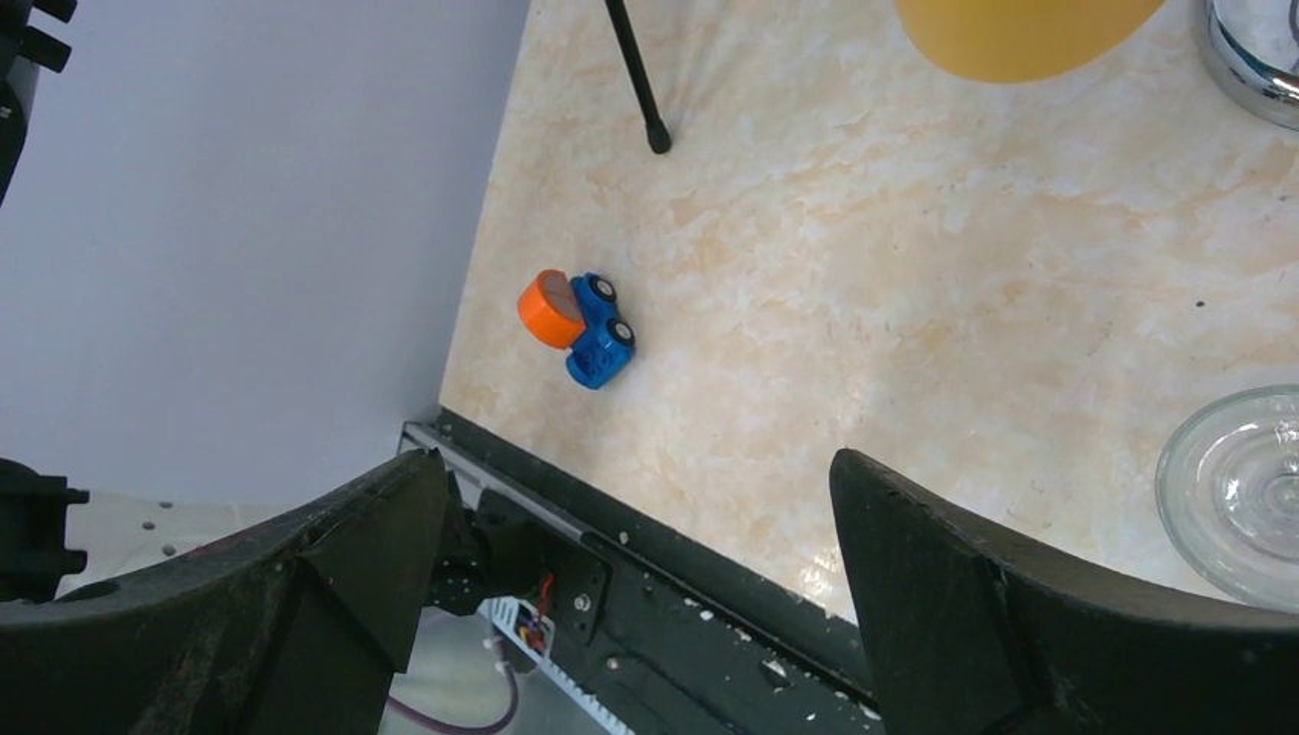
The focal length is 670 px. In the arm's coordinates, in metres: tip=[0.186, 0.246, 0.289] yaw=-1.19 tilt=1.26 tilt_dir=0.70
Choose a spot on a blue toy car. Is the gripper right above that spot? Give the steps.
Blue toy car: at (570, 314)
Where the gripper would land: (1015, 511)
Error right in the picture: about -0.293 m
Error up in the picture: about 0.165 m
Picture right, in the arm's axes = (cos(yaw), sin(yaw)) = (cos(-1.19), sin(-1.19)) = (0.372, -0.928)
Picture up, in the arm's axes = (-sin(yaw), cos(yaw)) = (0.928, 0.372)
Move = error right * picture right + error up * picture up = -0.293 * (0.372, -0.928) + 0.165 * (0.928, 0.372) = (0.044, 0.333) m
Target = tip + move = (0.186, 0.246) + (0.044, 0.333) = (0.230, 0.579) m
Length of the move = sqrt(0.044^2 + 0.333^2) = 0.336 m
Lined up (within 0.02 m)? 0.336 >= 0.02, so no
